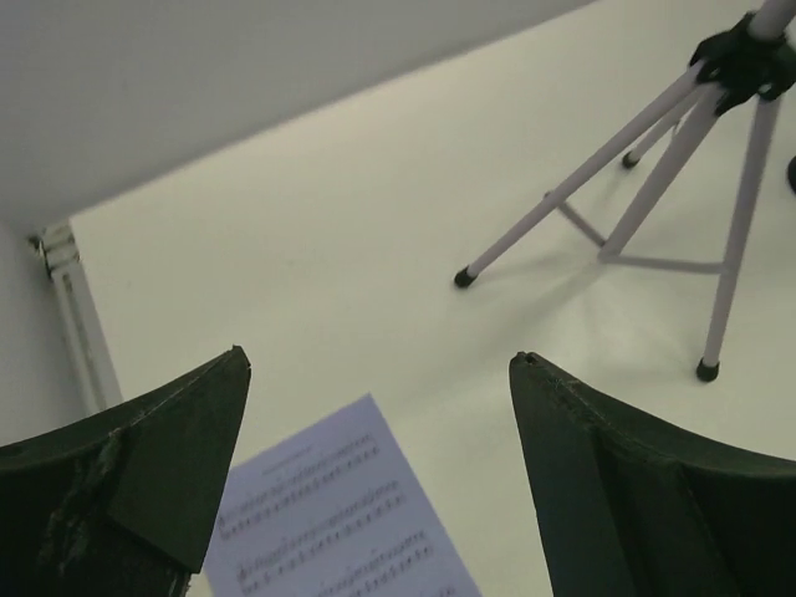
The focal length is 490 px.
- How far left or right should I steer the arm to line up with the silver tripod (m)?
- 0.220 m right
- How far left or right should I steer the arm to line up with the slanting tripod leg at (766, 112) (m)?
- 0.246 m right
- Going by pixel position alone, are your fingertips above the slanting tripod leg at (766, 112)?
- no
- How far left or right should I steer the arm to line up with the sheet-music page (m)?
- 0.064 m left
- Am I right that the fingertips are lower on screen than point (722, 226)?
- yes
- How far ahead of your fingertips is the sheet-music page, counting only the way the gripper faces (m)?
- roughly 0.062 m
